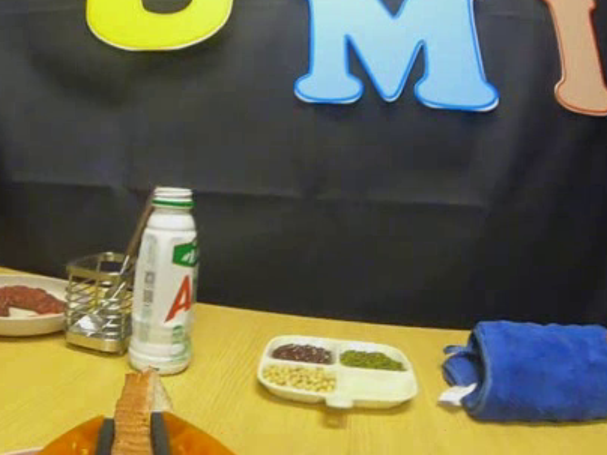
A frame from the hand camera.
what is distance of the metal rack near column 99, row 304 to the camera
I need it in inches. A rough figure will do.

about 8 inches

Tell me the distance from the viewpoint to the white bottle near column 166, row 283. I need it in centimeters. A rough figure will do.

about 19 centimeters

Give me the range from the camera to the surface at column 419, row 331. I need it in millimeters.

about 279 millimeters

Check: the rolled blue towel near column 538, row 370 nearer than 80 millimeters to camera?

nope

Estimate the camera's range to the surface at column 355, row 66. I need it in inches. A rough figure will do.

about 13 inches

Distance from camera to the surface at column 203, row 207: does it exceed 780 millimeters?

nope

